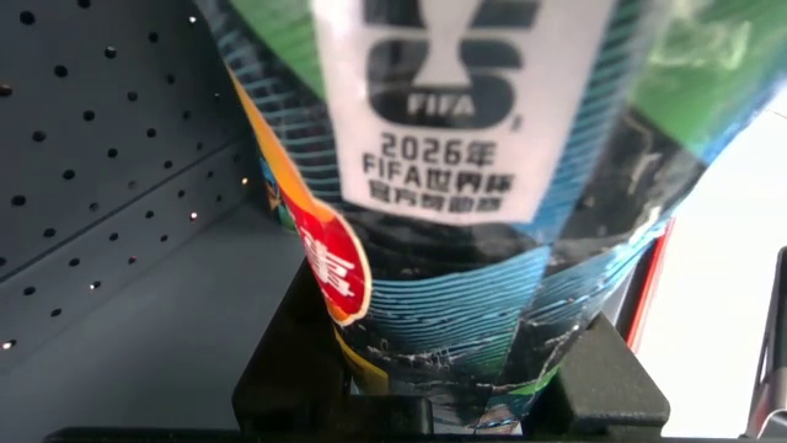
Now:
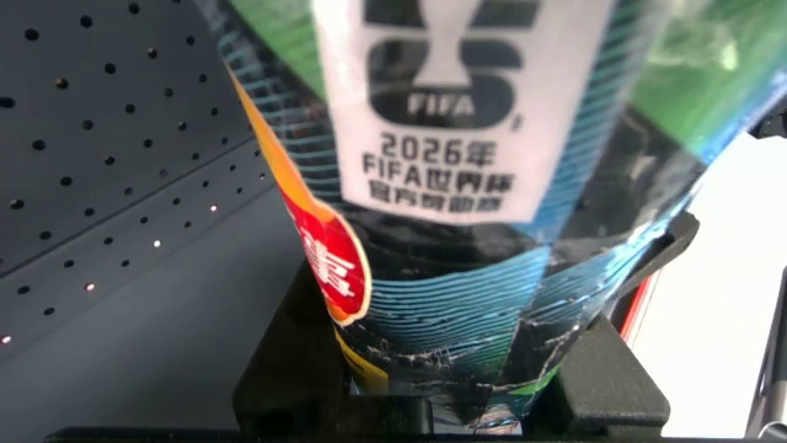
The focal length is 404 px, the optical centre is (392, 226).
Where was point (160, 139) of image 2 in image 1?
[163, 129]
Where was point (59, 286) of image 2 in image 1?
[64, 285]
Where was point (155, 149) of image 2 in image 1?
[158, 139]
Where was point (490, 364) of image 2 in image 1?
on the gripper
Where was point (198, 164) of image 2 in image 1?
[203, 155]
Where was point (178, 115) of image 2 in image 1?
[182, 104]
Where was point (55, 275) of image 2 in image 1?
[61, 274]
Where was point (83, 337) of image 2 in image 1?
[90, 337]
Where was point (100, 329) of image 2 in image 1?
[107, 327]
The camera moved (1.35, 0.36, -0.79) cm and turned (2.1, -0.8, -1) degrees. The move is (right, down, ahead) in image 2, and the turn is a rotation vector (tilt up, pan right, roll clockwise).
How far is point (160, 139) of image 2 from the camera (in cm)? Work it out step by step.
In image 1: (163, 129)
Lens distortion: small
Without the rotation = (163, 129) rotated by (-2.1, 0.8, 1) degrees = (174, 141)
Parallax in x = 174 - 160 = 14 px
Pixels from centre = 174 - 392 = -218 px
Depth = (focal length * move right - pixels from centre * move ahead) / parallax = (404 * 1.35 - (-218) * (-0.79)) / 14 = (545.4 - 172.22) / 14 = 373.18 / 14 = 26.7 cm
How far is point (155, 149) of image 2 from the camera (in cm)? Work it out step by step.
In image 1: (158, 139)
Lens distortion: small
Without the rotation = (158, 139) rotated by (-2.1, 0.8, 1) degrees = (169, 151)
Parallax in x = 169 - 155 = 14 px
Pixels from centre = 169 - 392 = -223 px
Depth = (focal length * move right - pixels from centre * move ahead) / parallax = (404 * 1.35 - (-223) * (-0.79)) / 14 = (545.4 - 176.17) / 14 = 369.23 / 14 = 26.4 cm
